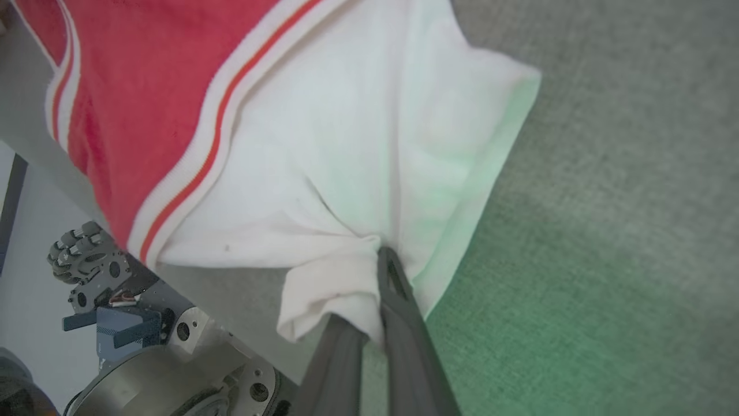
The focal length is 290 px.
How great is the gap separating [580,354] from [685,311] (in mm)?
28

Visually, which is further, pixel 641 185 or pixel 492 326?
pixel 492 326

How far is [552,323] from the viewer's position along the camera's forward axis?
0.083 metres

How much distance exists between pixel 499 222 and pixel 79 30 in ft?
0.626

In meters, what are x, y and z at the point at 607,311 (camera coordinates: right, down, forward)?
(0.066, 0.029, 0.076)

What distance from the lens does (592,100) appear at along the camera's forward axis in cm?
7.1

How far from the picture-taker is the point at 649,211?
0.069 meters

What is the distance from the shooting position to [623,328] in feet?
0.244

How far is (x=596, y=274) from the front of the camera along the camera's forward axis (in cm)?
7.7

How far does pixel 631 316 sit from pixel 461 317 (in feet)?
0.148

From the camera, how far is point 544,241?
0.266ft

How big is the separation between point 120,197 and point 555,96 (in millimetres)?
165

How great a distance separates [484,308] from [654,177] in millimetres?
57

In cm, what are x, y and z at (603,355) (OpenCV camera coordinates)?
(6.8, 4.3, 7.9)

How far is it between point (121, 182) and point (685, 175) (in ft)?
0.627

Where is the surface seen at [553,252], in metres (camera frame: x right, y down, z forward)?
(0.053, 0.014, 0.081)

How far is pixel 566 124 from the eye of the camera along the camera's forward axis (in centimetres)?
7.4

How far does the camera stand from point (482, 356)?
92 mm

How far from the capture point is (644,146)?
0.223ft
